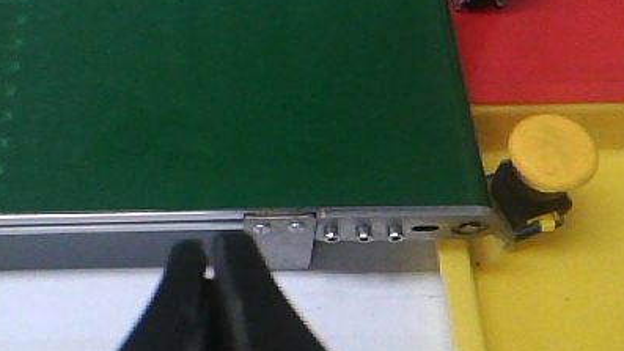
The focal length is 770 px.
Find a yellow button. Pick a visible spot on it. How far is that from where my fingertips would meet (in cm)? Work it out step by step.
Where the fingertips would meet: pixel (226, 300), depth ~ 11.7 cm
Yellow button: pixel (554, 153), depth ~ 34.5 cm
Ahead = object depth - fingertip depth = 34.5 - 11.7 = 22.8 cm
Right of the fingertips ~ 15.1 cm
Down from the fingertips ~ -0.3 cm
Straight-line distance = sqrt(ahead**2 + right**2 + down**2) = sqrt(22.8**2 + 15.1**2 + (-0.3)**2) = 27.3 cm
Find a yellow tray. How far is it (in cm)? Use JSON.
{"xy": [582, 321], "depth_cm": 37.7}
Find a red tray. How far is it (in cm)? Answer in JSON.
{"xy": [607, 19], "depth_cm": 47.4}
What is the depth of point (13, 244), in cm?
37.4
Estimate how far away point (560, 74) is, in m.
0.46
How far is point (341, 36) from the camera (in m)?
0.39
